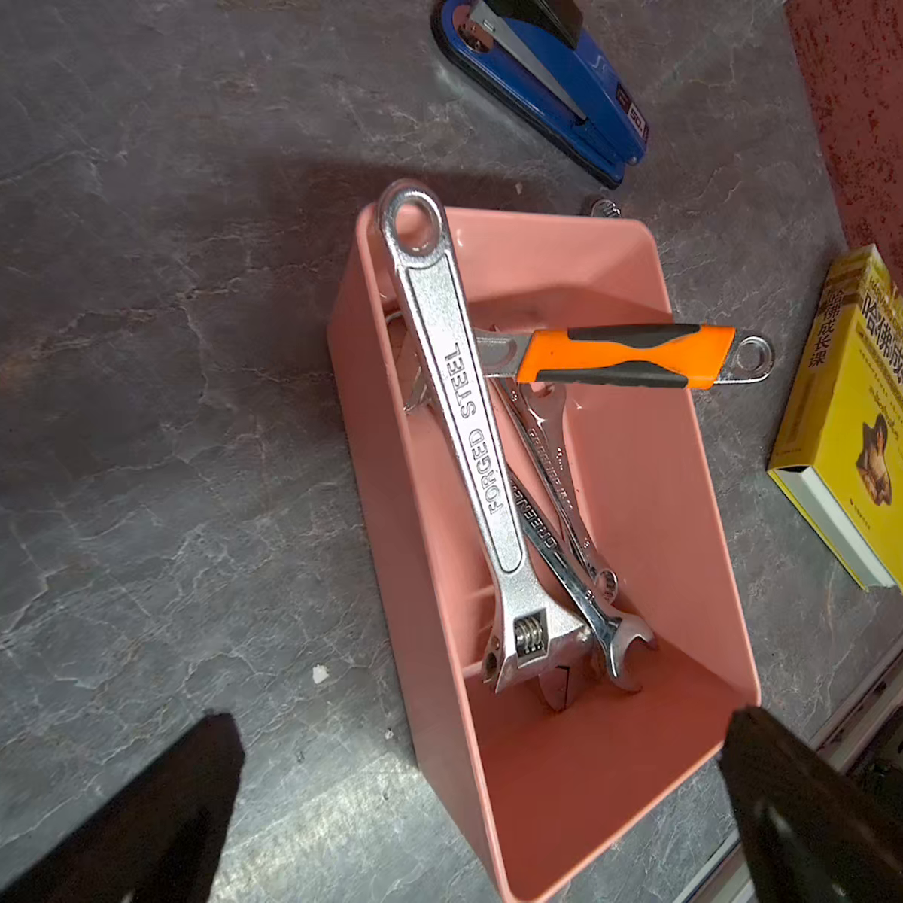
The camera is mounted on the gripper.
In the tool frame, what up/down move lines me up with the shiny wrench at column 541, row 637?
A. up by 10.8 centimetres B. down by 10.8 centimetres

B.

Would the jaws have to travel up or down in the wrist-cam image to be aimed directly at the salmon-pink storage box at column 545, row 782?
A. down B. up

A.

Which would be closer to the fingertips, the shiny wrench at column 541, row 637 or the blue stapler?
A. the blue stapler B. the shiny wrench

B.

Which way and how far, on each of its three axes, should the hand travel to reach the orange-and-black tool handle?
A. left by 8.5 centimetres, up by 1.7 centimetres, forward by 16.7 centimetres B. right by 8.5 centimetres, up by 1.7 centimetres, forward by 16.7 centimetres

B.

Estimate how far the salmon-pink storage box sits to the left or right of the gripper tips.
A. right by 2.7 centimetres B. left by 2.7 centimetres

A.

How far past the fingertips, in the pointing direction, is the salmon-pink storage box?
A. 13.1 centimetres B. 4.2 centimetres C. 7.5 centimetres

C.

